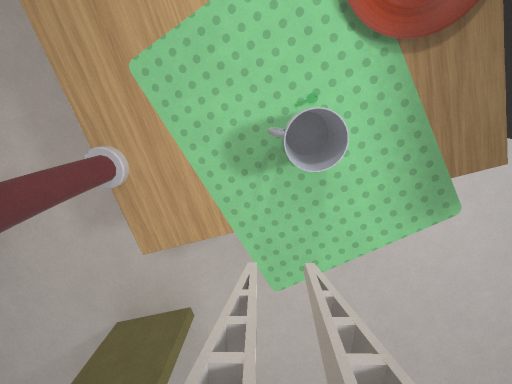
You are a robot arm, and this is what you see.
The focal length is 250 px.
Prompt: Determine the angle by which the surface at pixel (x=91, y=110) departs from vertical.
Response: 90 degrees.

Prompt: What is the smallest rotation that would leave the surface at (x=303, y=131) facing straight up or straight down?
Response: 0 degrees.

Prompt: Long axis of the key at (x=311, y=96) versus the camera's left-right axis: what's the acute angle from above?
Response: 23 degrees.

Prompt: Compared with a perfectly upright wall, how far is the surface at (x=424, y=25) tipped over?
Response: 73 degrees.

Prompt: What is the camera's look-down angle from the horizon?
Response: 72 degrees.

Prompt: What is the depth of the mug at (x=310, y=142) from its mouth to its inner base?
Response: 0.122 meters.

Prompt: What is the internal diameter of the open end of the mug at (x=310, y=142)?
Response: 0.092 meters.

